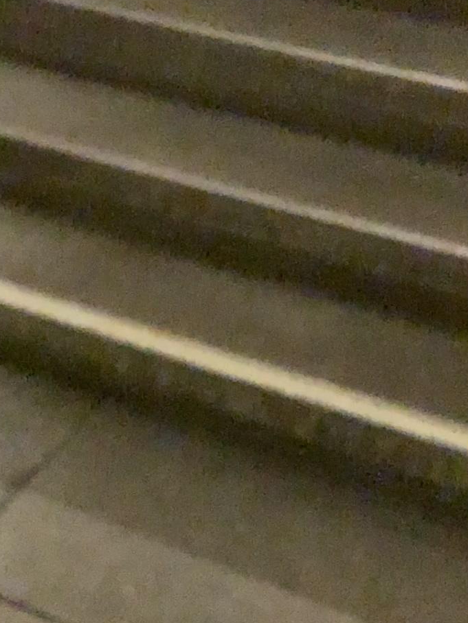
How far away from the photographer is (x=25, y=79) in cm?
240

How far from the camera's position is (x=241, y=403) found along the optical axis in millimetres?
1868

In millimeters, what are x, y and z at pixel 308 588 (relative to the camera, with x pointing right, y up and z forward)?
(114, -421, 1681)

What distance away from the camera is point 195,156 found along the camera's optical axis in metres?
2.13

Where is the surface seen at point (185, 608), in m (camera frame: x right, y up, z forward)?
(-0.07, -0.44, 1.64)

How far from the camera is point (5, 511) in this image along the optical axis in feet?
5.89

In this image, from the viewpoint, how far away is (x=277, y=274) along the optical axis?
2080 millimetres

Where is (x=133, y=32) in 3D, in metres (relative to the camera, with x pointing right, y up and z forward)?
(-0.20, 0.57, 2.28)

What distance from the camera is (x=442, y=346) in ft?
6.33

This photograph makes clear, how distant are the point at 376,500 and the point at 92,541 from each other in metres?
0.47

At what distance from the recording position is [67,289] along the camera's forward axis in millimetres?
2035

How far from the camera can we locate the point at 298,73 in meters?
2.15

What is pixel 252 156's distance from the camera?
2133 mm
